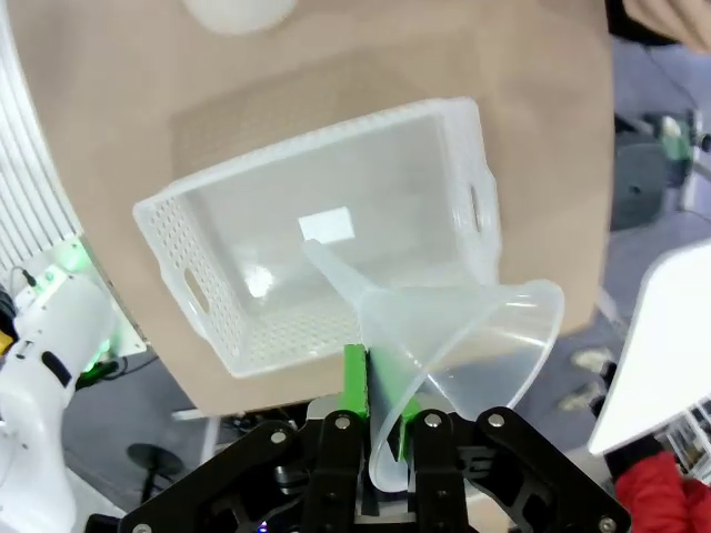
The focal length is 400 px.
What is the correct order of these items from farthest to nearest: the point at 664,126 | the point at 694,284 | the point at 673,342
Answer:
the point at 664,126
the point at 673,342
the point at 694,284

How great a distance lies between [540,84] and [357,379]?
1.168ft

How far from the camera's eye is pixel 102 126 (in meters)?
0.32

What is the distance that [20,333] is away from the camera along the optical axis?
49.7cm

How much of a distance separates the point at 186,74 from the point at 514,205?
0.36m

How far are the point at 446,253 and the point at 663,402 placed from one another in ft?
2.55

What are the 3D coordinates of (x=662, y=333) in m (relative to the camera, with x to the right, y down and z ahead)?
(0.563, 0.113, 0.585)

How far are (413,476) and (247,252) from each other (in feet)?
1.18

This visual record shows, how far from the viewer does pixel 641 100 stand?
1202 mm

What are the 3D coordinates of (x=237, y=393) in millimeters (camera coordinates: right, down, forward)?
(-168, 169, 527)

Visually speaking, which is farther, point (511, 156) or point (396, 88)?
point (511, 156)

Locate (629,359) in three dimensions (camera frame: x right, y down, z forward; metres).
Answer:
(0.500, 0.160, 0.609)

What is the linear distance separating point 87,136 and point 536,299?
0.41 m

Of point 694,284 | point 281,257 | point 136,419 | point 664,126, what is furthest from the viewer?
point 136,419

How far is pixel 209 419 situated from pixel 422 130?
6.320 feet

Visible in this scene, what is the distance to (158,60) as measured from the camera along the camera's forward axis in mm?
297

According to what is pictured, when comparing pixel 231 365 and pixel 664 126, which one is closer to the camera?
pixel 231 365

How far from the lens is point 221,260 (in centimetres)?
41.4

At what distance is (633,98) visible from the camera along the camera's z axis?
1.20 metres

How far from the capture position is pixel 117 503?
234.6 cm

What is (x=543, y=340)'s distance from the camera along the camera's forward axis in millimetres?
150

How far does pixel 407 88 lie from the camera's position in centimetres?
33.7
